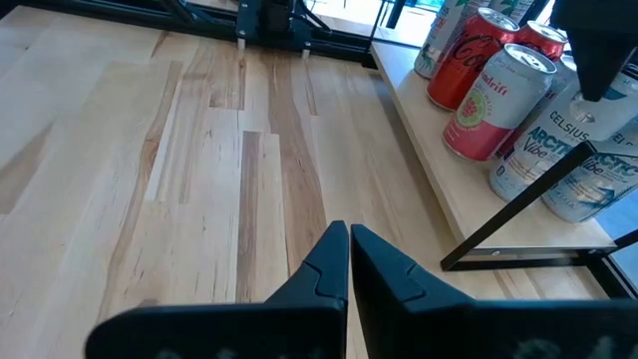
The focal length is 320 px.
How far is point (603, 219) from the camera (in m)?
0.383
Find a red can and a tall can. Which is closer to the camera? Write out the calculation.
Red can: at (539, 36), depth ≈ 39.8 cm
Tall can: at (576, 120), depth ≈ 26.6 cm
Comparison: 26.6 < 39.8
Answer: tall can
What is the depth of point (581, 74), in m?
0.248
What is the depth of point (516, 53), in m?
0.321
